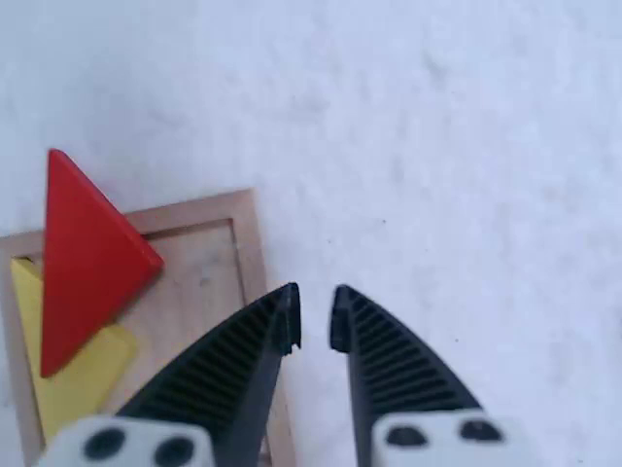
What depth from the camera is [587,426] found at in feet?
0.56

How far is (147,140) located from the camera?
0.20 meters

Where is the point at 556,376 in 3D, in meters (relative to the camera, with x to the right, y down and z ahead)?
(0.098, 0.058, 0.172)

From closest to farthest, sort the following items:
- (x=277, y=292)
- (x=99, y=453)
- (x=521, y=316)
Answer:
(x=99, y=453) → (x=277, y=292) → (x=521, y=316)

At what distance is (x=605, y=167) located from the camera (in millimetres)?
166

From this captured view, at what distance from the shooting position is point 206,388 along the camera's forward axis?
9.0cm

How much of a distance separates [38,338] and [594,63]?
257 mm

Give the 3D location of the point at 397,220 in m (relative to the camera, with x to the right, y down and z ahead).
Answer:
(0.038, -0.003, 0.180)

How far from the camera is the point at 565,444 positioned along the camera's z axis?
0.566 ft

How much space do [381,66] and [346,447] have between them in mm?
158

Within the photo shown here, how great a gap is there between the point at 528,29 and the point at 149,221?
17.3 centimetres

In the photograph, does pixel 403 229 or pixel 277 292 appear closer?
pixel 277 292

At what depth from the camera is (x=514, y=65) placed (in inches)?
6.71

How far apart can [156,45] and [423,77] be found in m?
0.12

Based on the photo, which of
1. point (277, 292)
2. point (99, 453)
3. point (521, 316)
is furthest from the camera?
point (521, 316)

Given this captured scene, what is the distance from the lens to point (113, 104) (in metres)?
0.20

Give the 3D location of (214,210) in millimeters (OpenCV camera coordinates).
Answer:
(-39, -7, 191)

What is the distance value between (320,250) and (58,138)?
132 mm

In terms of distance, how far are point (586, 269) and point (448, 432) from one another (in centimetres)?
12.6

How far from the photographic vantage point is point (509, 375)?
175 mm

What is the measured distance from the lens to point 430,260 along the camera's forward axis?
7.03 inches

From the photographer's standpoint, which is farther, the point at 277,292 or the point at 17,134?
the point at 17,134

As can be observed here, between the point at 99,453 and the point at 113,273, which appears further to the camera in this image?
the point at 113,273
